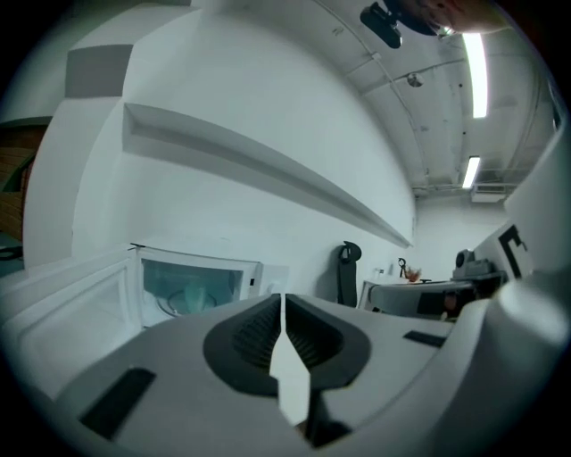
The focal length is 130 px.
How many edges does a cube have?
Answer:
A cube has twelve edges.
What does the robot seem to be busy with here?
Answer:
It seems to be working near an open white-framed compartment, perhaps to put something in or take something out.
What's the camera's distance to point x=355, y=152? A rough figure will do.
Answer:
about 915 mm
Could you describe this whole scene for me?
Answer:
This is a wide, fisheye view of a white-walled room, with part of a grey and black gripper filling the foreground. An open white-framed door or compartment with a bluish-green interior is on the left, and a cluttered surface with dark items is on the right. A long ledge or recess runs along the wall.
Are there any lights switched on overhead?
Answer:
Yes, bright strip lights are glowing on the ceiling.
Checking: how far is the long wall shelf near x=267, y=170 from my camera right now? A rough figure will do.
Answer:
about 696 mm
